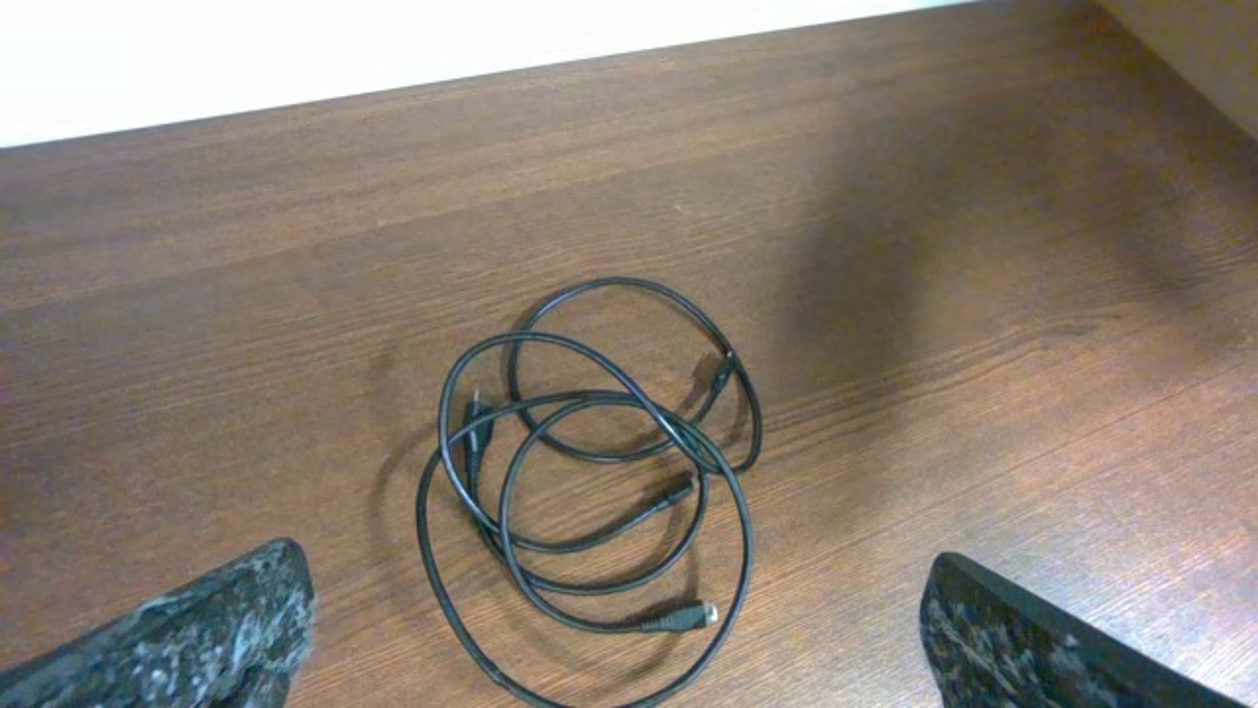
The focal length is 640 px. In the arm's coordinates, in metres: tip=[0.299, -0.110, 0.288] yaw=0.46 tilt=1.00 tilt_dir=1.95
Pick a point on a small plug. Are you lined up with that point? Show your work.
Small plug: pixel (696, 616)
Spot straight below the gripper: (553, 690)
Gap right in the image ≈ 0.080 m
Gap up in the image ≈ 0.041 m
Image right, in the arm's axes = (cos(yaw), sin(yaw)) = (cos(0.46), sin(0.46)) = (0.896, 0.444)
Image up, in the arm's axes = (-sin(yaw), cos(yaw)) = (-0.444, 0.896)
Move = gap right · image right + gap up · image up = 0.080 · (0.896, 0.444) + 0.041 · (-0.444, 0.896) = (0.053, 0.072) m
New position = tip + move = (0.299, -0.110) + (0.053, 0.072) = (0.352, -0.038) m
Length of the move = √(0.053² + 0.072²) = 0.089 m
Lined up (within 0.02 m)? 0.089 ≥ 0.02, so no
